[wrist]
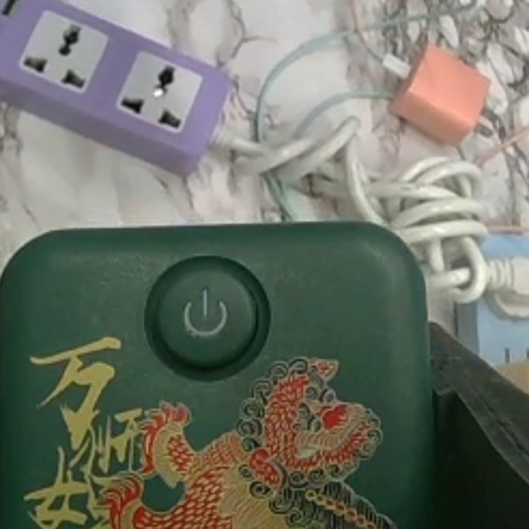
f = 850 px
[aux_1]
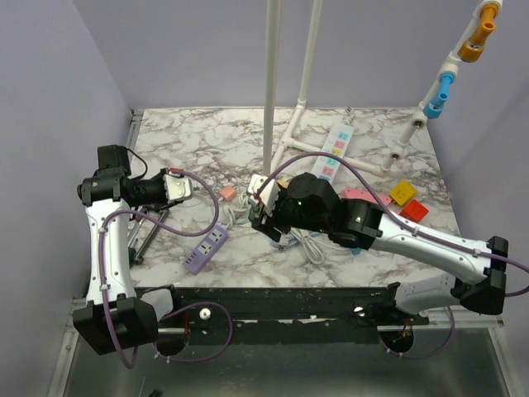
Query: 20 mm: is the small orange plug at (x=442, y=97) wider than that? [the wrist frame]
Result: Yes.
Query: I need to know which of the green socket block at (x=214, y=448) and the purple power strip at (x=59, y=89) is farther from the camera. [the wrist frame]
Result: The purple power strip.
